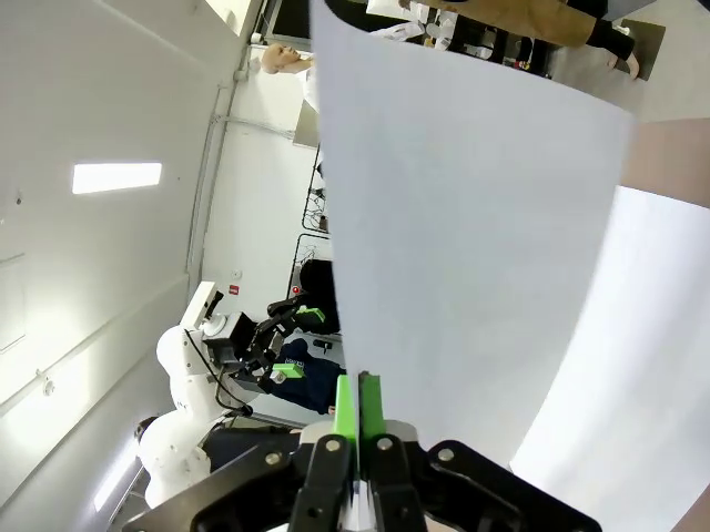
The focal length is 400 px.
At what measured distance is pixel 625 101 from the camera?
139.4 centimetres

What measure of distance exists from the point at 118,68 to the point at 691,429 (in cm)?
292.3

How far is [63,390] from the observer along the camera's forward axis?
82.59 inches

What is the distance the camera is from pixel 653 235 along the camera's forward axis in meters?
0.243

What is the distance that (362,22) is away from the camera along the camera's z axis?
12.917ft

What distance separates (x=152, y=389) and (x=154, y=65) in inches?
123.19

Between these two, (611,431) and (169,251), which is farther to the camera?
(169,251)

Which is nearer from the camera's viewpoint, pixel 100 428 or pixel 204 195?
pixel 100 428

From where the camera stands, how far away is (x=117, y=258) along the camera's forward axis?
2695mm

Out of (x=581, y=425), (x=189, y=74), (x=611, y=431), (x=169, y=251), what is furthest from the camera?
(x=169, y=251)

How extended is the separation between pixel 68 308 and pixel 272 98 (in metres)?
3.114

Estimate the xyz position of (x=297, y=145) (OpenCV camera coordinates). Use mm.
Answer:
(-679, -1466, 4235)

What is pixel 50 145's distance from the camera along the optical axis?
1.628m

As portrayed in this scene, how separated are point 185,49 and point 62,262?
2.035 m

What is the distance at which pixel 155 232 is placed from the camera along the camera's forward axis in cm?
331.4

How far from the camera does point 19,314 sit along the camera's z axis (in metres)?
1.628

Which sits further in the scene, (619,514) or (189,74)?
(189,74)

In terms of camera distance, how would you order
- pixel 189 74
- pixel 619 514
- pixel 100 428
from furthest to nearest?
pixel 189 74 > pixel 100 428 > pixel 619 514

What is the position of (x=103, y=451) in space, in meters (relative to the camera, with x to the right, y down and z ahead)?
(-2.199, 1.489, 2.734)

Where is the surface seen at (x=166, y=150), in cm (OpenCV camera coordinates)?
(-168.1, -112.3, 311.3)

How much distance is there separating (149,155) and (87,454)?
2465 mm

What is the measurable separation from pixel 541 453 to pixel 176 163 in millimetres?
3781

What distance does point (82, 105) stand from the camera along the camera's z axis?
5.914ft
